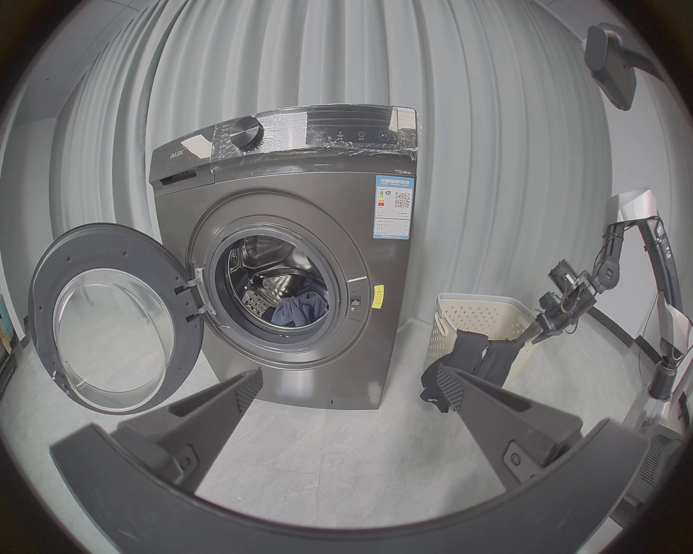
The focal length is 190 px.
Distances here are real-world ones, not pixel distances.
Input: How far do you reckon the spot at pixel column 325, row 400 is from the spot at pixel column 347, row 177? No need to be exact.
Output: 64cm
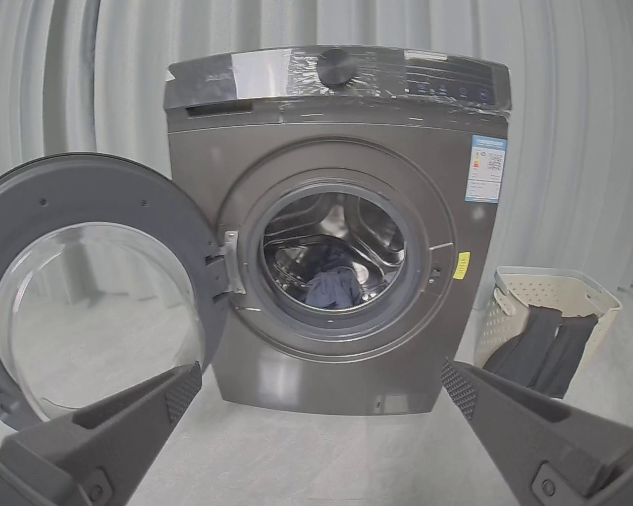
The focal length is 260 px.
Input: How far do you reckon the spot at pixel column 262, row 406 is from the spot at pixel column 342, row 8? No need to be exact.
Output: 128cm
